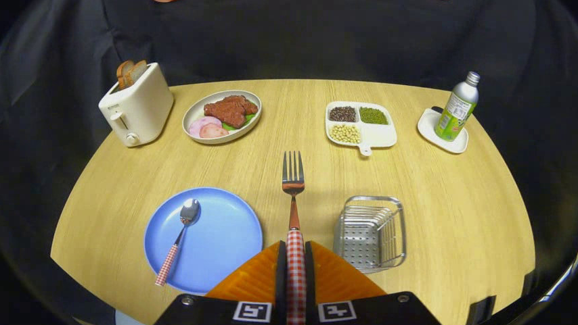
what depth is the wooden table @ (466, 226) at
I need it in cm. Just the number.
27.7
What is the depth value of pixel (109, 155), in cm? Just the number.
48.4
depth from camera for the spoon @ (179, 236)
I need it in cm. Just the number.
30.8
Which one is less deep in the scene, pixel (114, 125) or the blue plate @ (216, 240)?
blue plate @ (216, 240)
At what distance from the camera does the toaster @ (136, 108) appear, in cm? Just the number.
40.8
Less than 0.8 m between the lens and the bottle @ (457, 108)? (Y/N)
Y
